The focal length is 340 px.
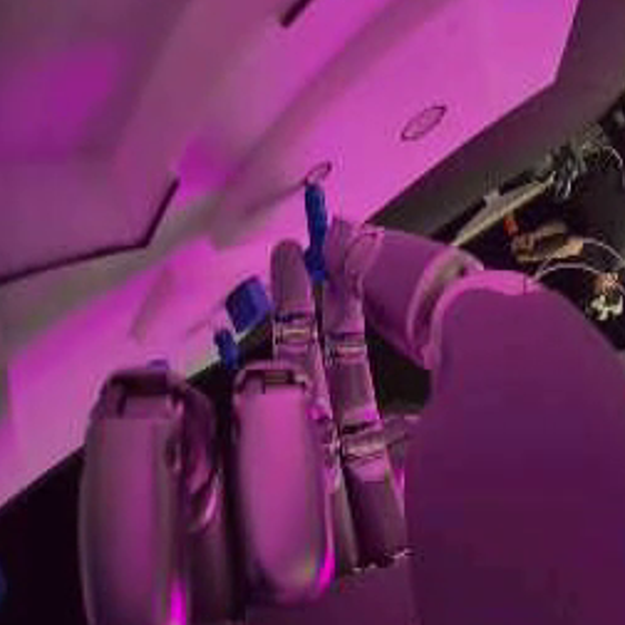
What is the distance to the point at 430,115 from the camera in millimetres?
138

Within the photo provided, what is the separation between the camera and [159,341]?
198 mm

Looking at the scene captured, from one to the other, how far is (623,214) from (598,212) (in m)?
0.10

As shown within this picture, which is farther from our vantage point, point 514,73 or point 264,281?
point 264,281

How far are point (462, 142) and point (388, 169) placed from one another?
2.88 inches

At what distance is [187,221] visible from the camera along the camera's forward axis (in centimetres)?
10.9

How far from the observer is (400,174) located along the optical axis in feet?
0.66

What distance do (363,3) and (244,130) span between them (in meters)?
0.04

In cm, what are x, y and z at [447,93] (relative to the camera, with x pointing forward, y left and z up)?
(12.8, -5.4, 8.0)

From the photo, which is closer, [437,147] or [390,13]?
[390,13]

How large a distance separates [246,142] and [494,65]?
0.378 ft

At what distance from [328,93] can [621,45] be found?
23.9cm

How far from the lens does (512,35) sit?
0.346 feet

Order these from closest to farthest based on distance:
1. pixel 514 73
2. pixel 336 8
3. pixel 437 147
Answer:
pixel 336 8 < pixel 514 73 < pixel 437 147

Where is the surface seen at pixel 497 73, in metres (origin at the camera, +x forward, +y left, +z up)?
(0.132, -0.082, 0.098)

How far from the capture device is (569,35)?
0.391ft

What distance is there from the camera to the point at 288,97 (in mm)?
85

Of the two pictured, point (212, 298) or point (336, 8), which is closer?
point (336, 8)

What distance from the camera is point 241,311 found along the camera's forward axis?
191 mm

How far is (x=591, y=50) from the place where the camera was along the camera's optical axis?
143mm

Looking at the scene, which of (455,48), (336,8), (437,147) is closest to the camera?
(336,8)

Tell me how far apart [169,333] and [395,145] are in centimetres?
15.1

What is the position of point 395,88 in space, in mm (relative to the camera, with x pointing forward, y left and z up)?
(107, -25, 64)
